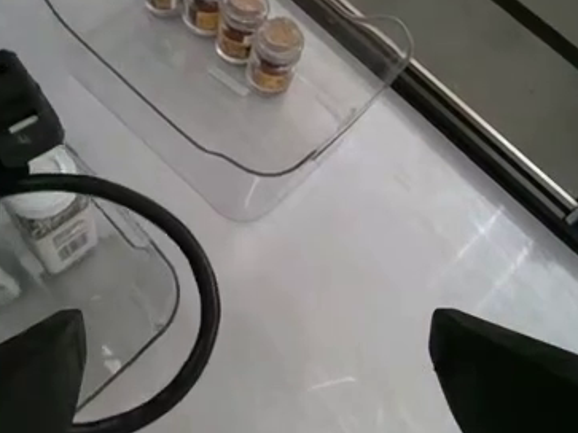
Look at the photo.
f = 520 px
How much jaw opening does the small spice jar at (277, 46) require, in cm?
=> Approx. 3.8 cm
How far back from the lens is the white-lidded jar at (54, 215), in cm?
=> Approx. 29.6 cm
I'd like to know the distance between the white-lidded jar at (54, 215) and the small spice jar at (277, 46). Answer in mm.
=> Approx. 222 mm
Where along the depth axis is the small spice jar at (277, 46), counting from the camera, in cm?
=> Approx. 40.0 cm
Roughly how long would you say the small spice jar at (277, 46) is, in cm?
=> Approx. 6.1 cm
